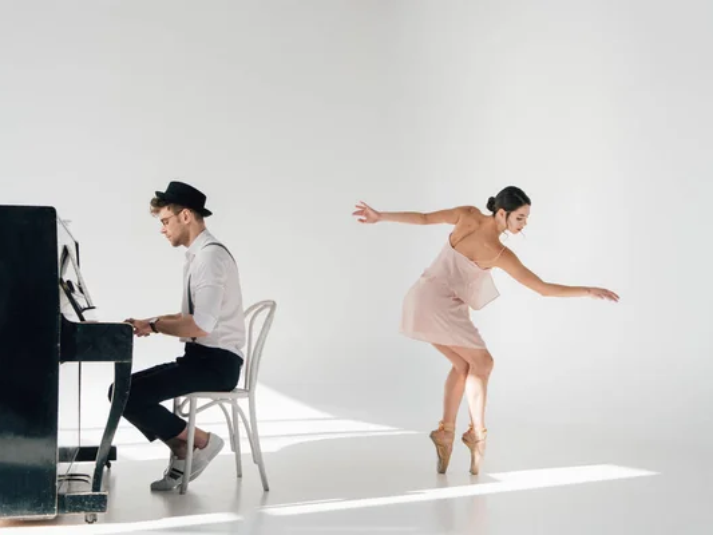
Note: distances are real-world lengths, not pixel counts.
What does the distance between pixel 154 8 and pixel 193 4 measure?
0.88ft

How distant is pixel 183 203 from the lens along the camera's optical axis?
388 centimetres

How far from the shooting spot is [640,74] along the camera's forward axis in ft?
19.9

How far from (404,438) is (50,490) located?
263 centimetres

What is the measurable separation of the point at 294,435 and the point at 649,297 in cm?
210

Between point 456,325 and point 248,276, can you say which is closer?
point 456,325

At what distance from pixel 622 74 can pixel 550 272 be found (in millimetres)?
1277

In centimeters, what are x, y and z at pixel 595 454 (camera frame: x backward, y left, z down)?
(-505, -111, 87)

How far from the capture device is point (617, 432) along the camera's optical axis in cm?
574

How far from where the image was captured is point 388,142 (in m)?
7.77

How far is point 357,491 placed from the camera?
405 cm

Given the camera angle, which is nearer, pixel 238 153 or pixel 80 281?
pixel 80 281

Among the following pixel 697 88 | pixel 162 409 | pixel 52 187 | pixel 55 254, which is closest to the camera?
pixel 55 254

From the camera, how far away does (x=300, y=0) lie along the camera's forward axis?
758 centimetres

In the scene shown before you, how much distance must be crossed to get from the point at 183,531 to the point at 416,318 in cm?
144

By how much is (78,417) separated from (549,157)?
3.48 meters

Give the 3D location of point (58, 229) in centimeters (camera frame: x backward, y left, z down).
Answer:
(-321, 89, -11)

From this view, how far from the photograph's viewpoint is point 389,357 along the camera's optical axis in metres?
7.58

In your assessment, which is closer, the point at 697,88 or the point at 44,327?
the point at 44,327

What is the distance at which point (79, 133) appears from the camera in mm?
6978

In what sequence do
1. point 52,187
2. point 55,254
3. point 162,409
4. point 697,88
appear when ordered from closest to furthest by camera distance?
point 55,254 < point 162,409 < point 697,88 < point 52,187

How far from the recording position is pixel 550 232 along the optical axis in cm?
667

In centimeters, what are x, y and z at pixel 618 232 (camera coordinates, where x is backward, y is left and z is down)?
(-618, -149, -20)
